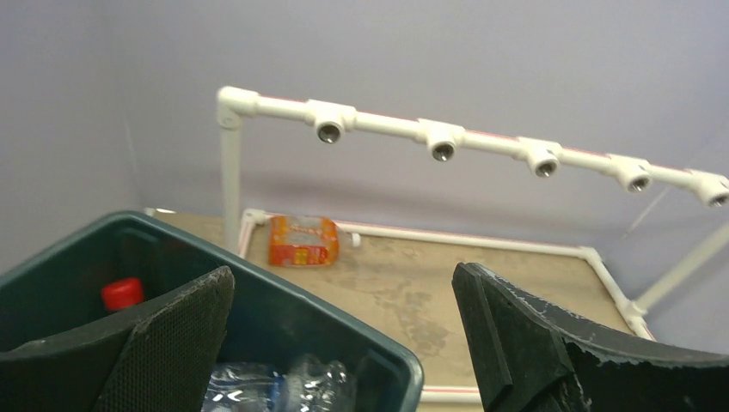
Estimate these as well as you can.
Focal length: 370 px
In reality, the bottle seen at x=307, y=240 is 4.2 inches wide.
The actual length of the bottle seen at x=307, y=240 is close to 7.6 inches.
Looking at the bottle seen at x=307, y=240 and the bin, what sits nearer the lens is the bin.
